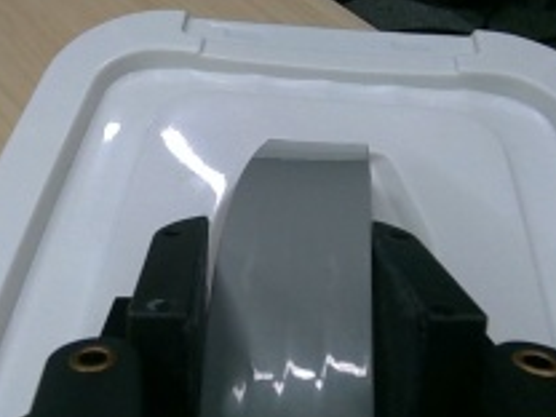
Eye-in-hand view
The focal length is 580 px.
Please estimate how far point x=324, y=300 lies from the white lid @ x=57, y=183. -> I get 9.2 cm.
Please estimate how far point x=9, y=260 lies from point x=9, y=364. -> I get 2.2 cm.
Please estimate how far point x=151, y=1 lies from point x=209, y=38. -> I get 27.1 cm.
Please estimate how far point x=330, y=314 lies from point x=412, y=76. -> I get 11.8 cm.
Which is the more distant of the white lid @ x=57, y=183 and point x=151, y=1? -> That's point x=151, y=1.
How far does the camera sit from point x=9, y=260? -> That's 11.7 cm.
